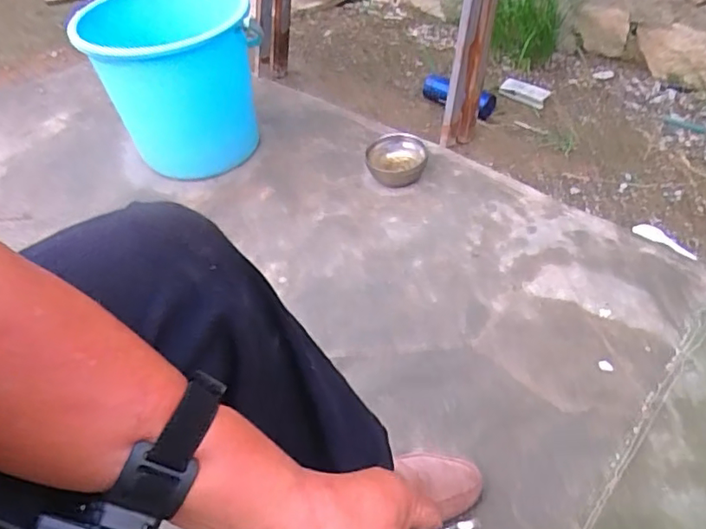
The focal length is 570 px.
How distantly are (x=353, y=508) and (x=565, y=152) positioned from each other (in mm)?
1001

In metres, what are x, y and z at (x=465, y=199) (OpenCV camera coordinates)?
(0.218, -0.125, 1.092)

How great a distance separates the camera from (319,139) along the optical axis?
1.315 m

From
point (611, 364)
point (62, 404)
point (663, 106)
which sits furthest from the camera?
point (663, 106)

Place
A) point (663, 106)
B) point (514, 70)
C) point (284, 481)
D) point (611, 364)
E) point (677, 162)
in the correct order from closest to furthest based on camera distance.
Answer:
point (284, 481), point (611, 364), point (677, 162), point (663, 106), point (514, 70)

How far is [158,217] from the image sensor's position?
1.331ft

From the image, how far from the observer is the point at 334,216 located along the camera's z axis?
3.627 ft

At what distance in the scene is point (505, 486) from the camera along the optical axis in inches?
27.91

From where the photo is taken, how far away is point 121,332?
0.315 meters

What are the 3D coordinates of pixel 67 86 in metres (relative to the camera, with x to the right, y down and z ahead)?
(-0.797, -0.498, 1.609)

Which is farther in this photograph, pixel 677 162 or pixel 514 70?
pixel 514 70

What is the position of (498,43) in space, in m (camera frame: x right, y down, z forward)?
(0.354, -0.537, 1.377)

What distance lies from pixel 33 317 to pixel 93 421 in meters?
0.058

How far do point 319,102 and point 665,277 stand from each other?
2.987ft

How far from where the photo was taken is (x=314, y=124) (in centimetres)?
139.0

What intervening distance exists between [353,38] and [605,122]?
0.797m

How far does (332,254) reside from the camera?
1.031 metres

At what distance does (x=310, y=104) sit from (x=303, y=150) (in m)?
0.208

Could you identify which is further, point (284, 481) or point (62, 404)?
point (284, 481)

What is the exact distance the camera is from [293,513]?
314 millimetres

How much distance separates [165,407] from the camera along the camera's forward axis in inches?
12.13

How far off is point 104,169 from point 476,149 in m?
0.879

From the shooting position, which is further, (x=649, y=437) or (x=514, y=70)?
(x=514, y=70)
